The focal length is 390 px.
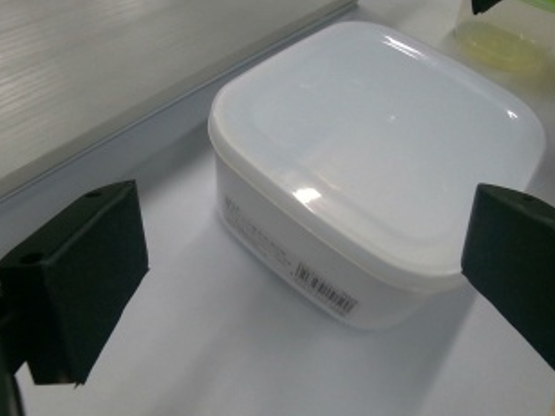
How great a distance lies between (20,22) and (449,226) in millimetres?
266

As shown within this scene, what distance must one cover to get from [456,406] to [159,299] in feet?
0.427

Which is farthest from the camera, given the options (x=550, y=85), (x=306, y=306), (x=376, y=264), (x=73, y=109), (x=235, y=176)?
(x=550, y=85)

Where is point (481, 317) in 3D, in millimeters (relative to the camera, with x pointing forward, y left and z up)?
(184, -97, -52)

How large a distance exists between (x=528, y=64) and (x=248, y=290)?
31.4 cm

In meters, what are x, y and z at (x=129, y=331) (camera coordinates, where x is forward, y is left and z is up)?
(0.156, 0.059, -0.050)

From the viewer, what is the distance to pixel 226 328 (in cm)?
16.3

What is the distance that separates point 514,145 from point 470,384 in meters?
0.102

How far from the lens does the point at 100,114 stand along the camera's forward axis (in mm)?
202

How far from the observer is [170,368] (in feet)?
0.494

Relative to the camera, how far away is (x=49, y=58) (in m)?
0.223

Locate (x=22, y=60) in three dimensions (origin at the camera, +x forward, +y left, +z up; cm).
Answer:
(21.9, 14.3, 8.2)

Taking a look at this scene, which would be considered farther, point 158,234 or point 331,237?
point 158,234

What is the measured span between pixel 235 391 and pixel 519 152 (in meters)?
0.147

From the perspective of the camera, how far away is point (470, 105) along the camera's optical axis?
0.172 meters

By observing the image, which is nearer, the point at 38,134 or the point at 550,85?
the point at 38,134

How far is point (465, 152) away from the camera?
155mm

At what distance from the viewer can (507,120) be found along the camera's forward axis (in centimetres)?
16.9

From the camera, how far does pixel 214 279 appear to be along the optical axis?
0.175 metres

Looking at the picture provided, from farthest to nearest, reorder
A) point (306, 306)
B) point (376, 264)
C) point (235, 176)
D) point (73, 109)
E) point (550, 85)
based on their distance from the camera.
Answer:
point (550, 85), point (73, 109), point (306, 306), point (235, 176), point (376, 264)

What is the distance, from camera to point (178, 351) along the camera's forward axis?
15.5cm

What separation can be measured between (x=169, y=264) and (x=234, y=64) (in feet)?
0.479

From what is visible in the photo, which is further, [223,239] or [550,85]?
[550,85]
